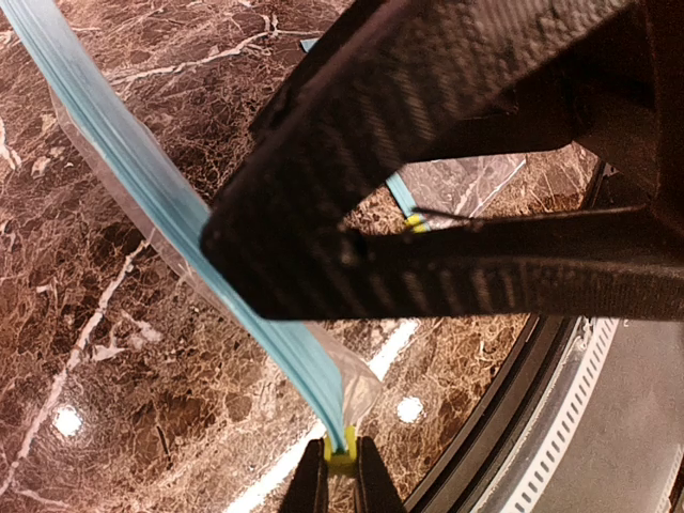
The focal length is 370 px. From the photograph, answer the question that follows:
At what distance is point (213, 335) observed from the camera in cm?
19.9

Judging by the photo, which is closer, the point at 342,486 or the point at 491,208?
the point at 342,486

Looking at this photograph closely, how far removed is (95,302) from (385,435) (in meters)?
0.195

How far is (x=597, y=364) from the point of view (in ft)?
0.994

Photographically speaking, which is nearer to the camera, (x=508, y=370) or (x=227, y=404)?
(x=227, y=404)

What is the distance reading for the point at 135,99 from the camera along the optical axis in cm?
21.6

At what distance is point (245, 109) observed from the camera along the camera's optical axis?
9.56 inches

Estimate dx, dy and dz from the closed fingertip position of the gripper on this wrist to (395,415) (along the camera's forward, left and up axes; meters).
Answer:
(0.130, -0.039, -0.049)

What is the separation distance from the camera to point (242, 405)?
194 millimetres

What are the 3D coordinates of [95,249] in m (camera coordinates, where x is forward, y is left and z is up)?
(0.187, 0.140, 0.005)

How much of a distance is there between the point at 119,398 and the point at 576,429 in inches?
14.92

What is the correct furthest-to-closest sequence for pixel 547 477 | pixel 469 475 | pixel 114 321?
pixel 547 477 > pixel 469 475 > pixel 114 321

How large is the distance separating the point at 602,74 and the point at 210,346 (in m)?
0.211

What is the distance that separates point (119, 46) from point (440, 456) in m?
0.392

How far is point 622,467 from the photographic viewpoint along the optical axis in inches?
11.34

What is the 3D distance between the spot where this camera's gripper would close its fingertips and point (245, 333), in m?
0.125

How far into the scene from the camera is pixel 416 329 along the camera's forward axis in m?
0.243

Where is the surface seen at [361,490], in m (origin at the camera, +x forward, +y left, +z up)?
(0.066, -0.006, -0.049)

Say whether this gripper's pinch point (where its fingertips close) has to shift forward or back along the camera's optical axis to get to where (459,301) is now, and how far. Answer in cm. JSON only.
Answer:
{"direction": "back", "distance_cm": 5.0}

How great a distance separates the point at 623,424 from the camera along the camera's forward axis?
301 mm

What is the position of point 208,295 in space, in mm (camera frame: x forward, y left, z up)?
(204, 72, -22)

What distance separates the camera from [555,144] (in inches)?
3.29

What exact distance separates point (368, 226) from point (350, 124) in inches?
8.83

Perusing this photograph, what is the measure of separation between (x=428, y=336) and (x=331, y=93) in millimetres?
238

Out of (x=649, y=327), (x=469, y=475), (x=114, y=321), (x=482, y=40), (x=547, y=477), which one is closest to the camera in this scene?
(x=482, y=40)

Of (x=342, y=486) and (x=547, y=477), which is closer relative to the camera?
(x=342, y=486)

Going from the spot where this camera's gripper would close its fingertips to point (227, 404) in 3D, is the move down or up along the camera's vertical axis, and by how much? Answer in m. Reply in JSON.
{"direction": "down", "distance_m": 0.029}
